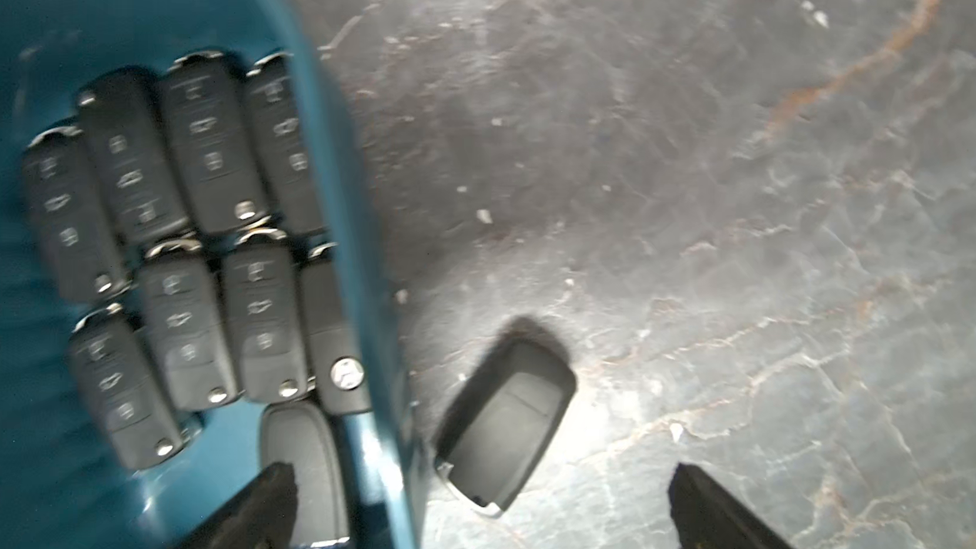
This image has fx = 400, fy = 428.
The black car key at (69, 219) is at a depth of 16.2 cm.
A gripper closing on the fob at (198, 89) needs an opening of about 3.1 cm.
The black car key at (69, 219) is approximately 3.1 cm in width.
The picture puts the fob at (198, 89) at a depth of 15.6 cm.
